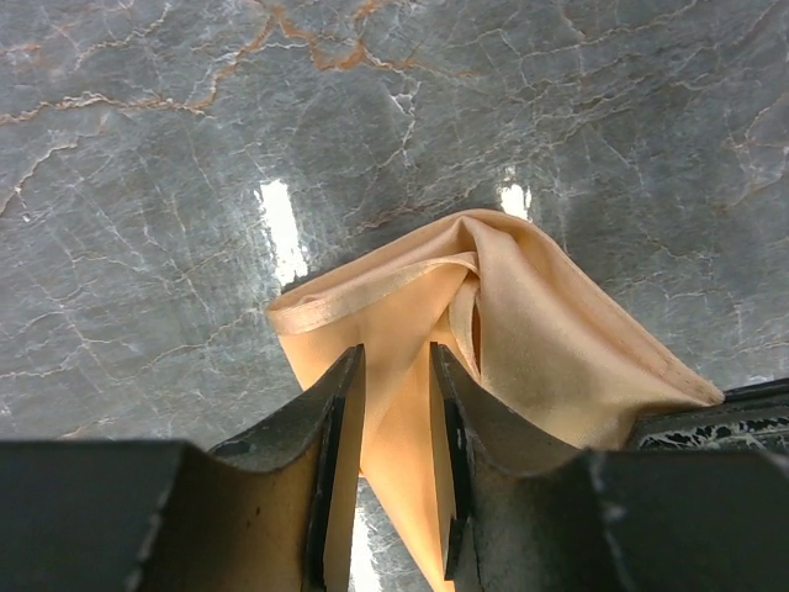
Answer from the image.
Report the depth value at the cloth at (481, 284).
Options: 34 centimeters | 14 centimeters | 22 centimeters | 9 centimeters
14 centimeters
